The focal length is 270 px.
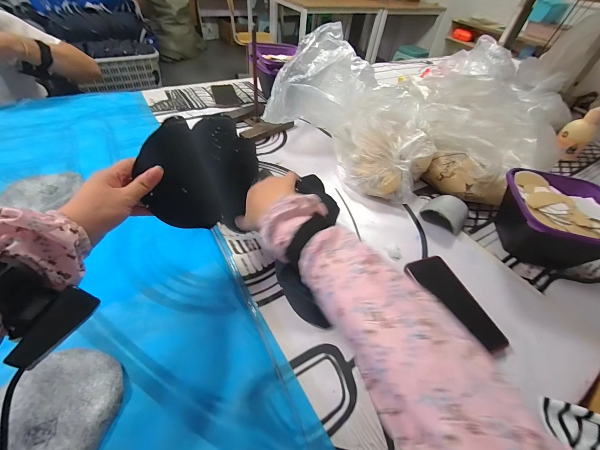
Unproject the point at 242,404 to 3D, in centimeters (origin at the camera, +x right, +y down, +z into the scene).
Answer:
(-6.9, 21.3, 32.2)

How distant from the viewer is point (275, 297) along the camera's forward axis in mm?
424

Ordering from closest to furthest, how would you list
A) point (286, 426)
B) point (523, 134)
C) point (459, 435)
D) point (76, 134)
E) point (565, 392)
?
point (459, 435)
point (286, 426)
point (565, 392)
point (523, 134)
point (76, 134)

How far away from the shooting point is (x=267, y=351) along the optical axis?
364 mm

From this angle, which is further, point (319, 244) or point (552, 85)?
point (552, 85)

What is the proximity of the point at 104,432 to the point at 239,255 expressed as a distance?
10.67 inches

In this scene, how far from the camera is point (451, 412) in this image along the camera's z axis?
15.9 cm

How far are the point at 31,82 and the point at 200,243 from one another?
94.6cm

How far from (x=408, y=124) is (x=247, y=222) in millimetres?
441

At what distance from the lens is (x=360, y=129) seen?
64.0 centimetres

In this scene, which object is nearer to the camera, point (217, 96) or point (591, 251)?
point (591, 251)

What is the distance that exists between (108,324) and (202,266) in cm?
14.3

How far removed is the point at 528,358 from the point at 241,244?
1.555ft

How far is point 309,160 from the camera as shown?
26.66 inches

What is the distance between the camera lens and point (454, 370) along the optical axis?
17.2cm

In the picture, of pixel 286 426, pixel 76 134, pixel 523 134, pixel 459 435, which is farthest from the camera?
pixel 76 134

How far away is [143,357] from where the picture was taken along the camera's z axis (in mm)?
349

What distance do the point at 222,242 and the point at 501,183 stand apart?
1.864 ft

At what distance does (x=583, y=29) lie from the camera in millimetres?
891

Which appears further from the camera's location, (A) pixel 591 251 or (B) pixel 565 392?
(A) pixel 591 251

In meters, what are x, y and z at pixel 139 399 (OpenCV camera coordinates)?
(-0.191, 0.207, 0.322)

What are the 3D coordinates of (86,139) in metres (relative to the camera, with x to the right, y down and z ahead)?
(-0.547, -0.220, 0.695)

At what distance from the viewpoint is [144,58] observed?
219.8 centimetres
